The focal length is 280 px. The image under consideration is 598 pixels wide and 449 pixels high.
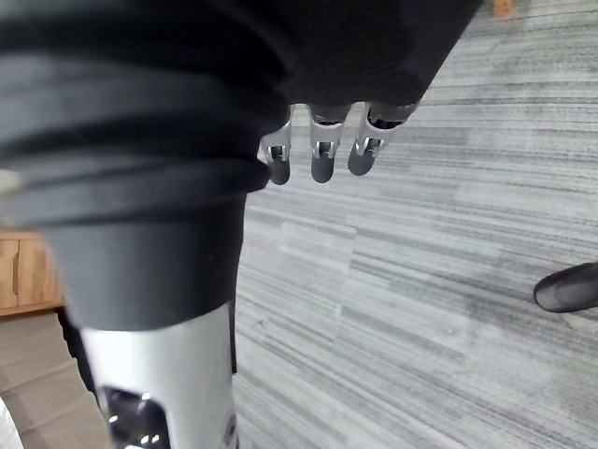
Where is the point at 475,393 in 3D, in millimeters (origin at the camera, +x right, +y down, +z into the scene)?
(355, 305, 546)

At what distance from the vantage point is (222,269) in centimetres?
6.7

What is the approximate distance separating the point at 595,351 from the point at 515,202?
274mm

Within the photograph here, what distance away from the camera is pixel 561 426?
468 millimetres

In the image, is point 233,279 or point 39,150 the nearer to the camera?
point 39,150

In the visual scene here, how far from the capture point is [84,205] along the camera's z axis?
0.158ft

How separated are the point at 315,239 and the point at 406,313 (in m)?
0.278

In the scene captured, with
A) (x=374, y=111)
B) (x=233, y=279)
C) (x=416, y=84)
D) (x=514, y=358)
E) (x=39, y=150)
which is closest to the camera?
(x=39, y=150)

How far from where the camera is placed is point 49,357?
1.177m

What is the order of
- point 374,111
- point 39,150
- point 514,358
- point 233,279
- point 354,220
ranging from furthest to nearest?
point 354,220
point 514,358
point 374,111
point 233,279
point 39,150

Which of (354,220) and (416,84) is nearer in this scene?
(416,84)

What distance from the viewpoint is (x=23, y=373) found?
105.7cm

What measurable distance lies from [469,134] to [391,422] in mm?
632

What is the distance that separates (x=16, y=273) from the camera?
1370 millimetres

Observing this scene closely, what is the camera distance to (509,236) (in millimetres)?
512

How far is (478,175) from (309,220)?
384 mm

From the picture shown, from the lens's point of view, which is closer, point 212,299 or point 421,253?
point 212,299

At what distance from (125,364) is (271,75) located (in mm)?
67

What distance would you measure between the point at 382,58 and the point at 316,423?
86.4cm

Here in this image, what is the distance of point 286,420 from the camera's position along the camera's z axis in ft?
2.643

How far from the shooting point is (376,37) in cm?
6.9

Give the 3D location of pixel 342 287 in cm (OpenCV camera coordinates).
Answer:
(12.5, 12.8, 70.0)

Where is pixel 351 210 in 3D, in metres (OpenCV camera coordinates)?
(0.144, -0.062, 0.681)
